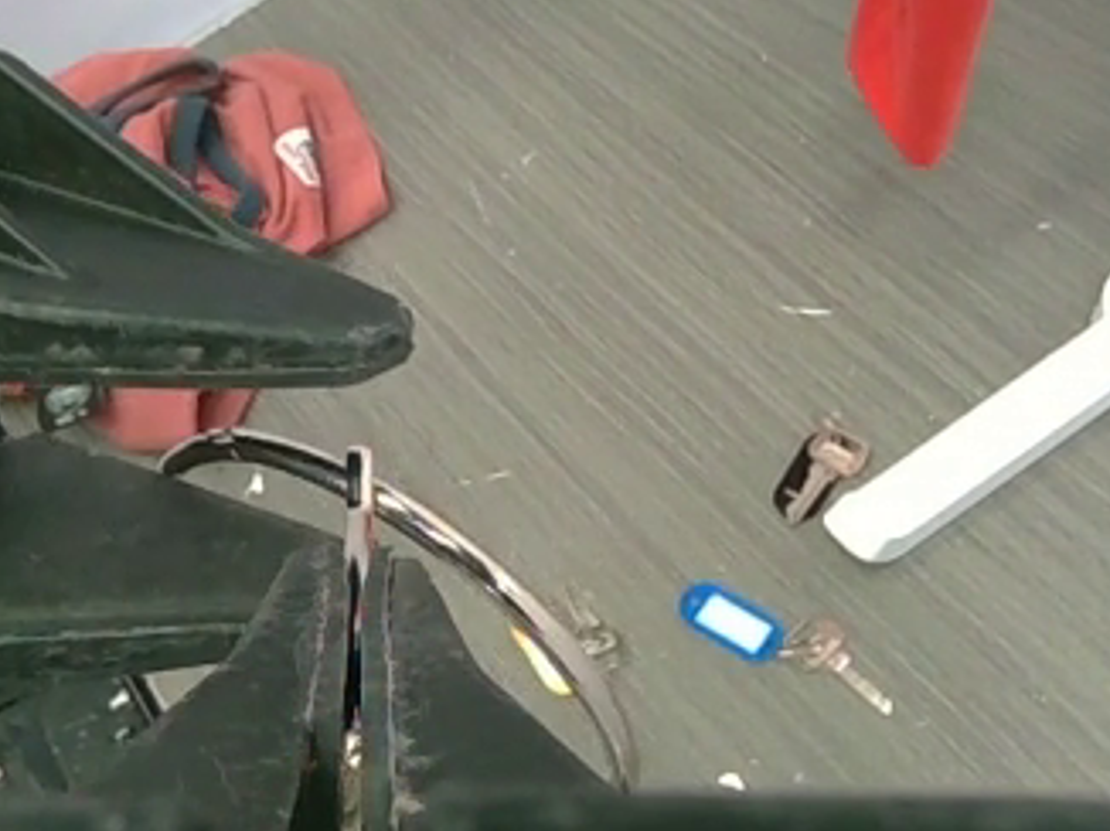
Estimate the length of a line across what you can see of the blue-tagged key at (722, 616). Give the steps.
Actual size ~ 4.8 cm
Edges: (684, 593), (780, 651)
Size in pixels = sqrt((780 - 684)**2 + (651 - 593)**2) = 112 px
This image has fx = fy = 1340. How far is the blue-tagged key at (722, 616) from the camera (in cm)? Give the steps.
Distance = focal length * actual size / size in pixels = 1340 * 4.8 / 112 = 57.4 cm
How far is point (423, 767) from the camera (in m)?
0.09
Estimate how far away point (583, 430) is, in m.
0.67
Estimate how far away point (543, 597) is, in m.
0.63
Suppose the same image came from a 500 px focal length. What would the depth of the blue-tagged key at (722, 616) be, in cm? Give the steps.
Distance = focal length * actual size / size in pixels = 500 * 4.8 / 112 = 21.4 cm
